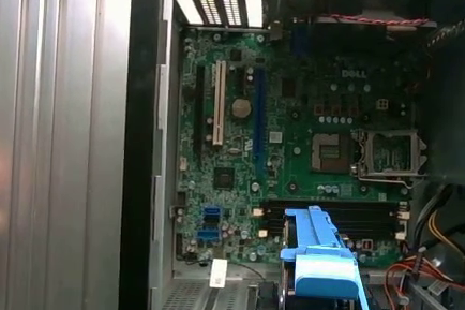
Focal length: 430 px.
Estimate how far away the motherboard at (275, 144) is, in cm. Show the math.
Physical span ≈ 24.6 cm
Endpoints: (180, 141), (423, 149)
Span in the image = √((423 - 180)² + (149 - 141)²) = 243 px
Distance from the camera = focal length × physical span / span in the image = 430 × 24.6 / 243 = 43.5 cm
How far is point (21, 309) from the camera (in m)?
0.444
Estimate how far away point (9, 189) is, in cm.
44.6
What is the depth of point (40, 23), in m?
0.453
